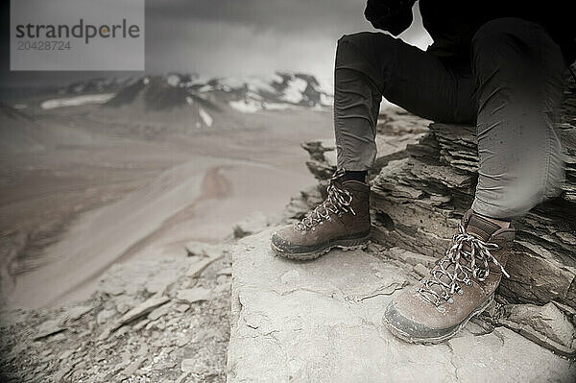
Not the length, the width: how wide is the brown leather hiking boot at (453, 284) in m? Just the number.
0.12
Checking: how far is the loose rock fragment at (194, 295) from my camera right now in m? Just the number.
1.67
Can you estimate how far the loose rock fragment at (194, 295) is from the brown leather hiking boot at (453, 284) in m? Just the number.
0.87
